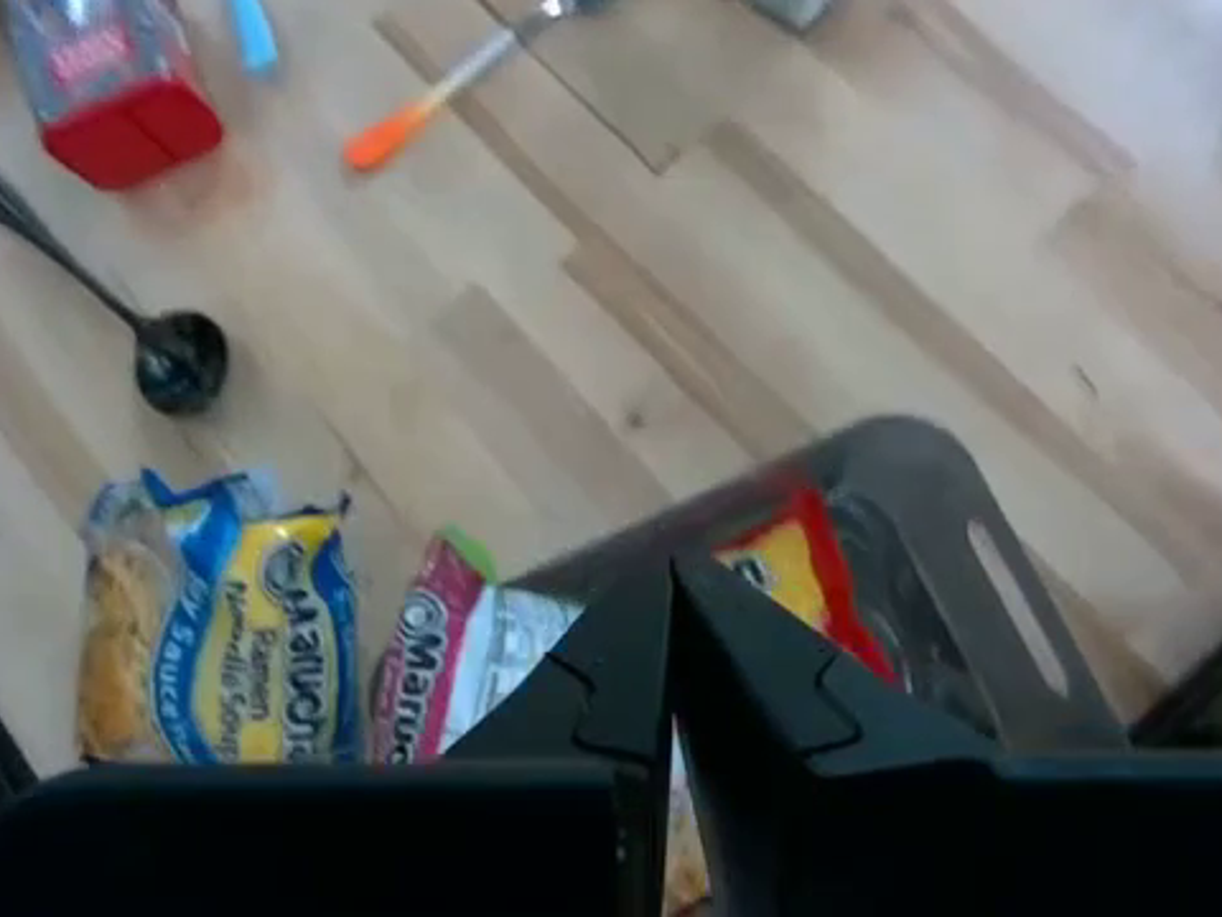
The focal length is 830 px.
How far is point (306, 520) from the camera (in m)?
0.284
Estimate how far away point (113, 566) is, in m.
0.290
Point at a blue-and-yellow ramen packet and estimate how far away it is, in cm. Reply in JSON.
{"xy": [215, 683], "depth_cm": 27.8}
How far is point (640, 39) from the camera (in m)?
0.368
